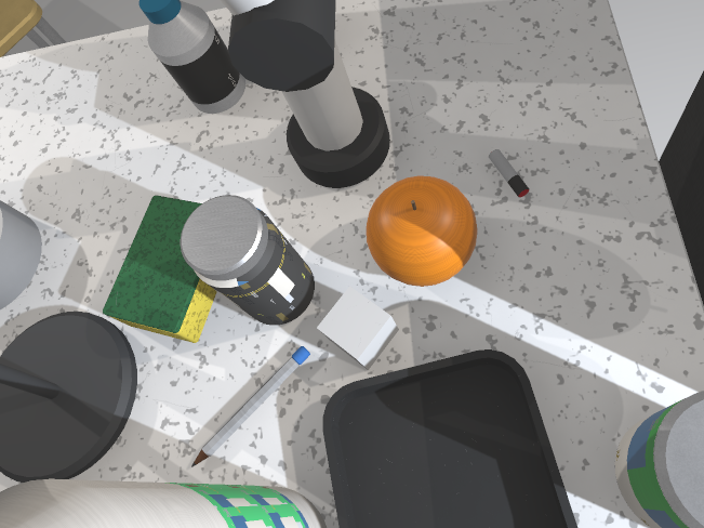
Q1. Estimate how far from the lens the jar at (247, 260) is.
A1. Depth: 0.358 metres.

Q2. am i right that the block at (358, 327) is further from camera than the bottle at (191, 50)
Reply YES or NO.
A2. NO

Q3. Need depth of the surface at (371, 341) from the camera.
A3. The camera is 0.402 metres from the surface at (371, 341).

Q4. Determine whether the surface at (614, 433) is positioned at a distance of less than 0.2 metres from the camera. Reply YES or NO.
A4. NO

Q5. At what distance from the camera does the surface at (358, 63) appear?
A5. Depth: 0.542 metres.

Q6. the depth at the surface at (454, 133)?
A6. Estimated at 0.491 metres.

